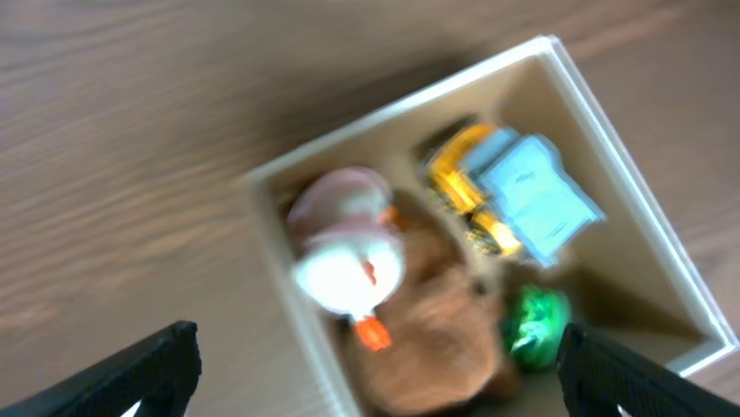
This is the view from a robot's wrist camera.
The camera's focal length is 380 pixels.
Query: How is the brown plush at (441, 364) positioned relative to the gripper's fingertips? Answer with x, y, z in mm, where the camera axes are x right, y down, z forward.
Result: 39, 52, 111
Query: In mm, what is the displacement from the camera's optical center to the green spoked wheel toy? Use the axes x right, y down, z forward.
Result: 112, 78, 256
